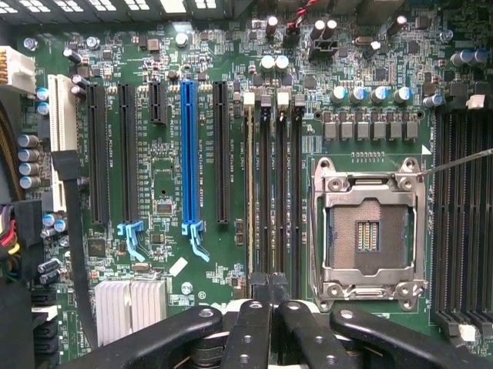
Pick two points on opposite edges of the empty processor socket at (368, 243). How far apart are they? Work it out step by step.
Actual size ≈ 8.4 cm
Edges: (368, 172), (368, 299)
Size in the image = 299 - 172 = 127 px
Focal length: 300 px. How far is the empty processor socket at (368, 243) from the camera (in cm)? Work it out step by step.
Depth = focal length * actual size / size in the image = 300 * 8.4 / 127 = 19.8 cm
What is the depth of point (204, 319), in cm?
9.7
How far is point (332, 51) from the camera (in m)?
0.184
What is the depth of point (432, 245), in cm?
20.1
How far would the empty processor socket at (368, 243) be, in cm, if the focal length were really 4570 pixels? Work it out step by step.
Depth = focal length * actual size / size in the image = 4570 * 8.4 / 127 = 302.3 cm
